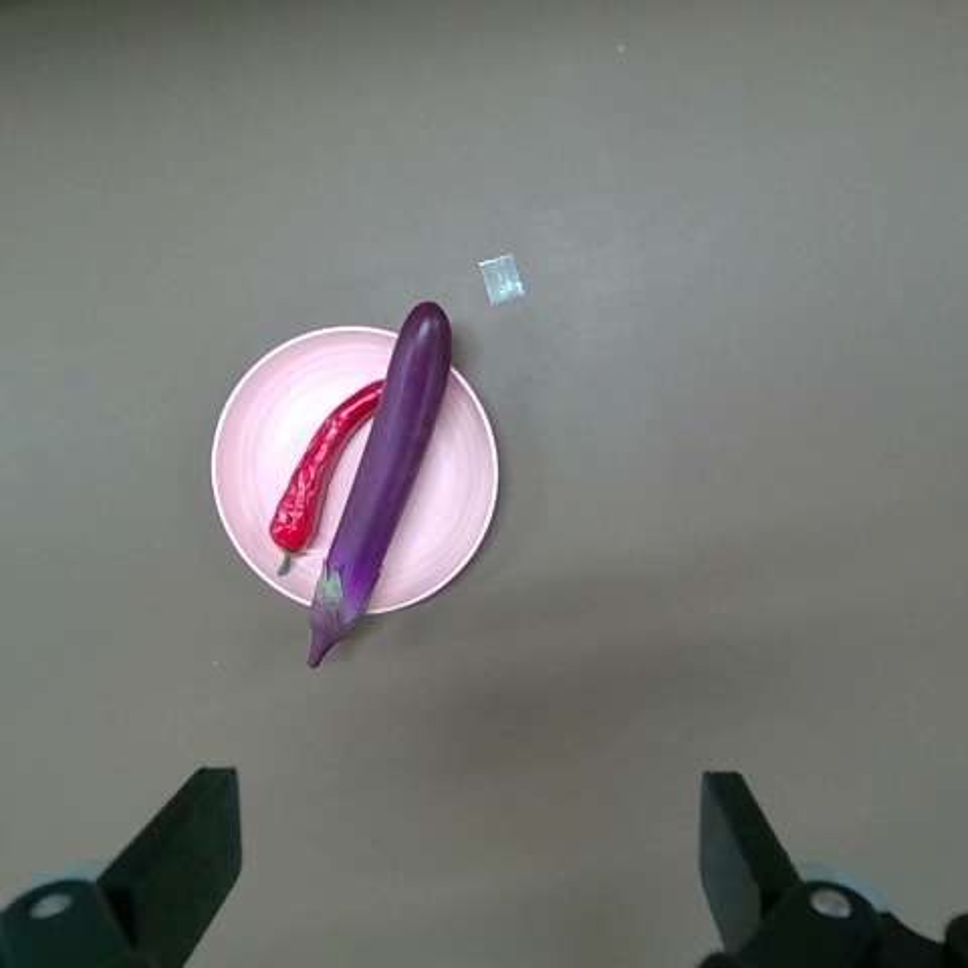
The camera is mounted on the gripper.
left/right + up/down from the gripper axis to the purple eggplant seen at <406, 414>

0.065m left, then 0.083m up.

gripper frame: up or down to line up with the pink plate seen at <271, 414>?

Up.

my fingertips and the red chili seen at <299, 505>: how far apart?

0.395m.

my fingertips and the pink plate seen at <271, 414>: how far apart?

0.432m.

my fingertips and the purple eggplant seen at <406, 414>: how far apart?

0.365m.

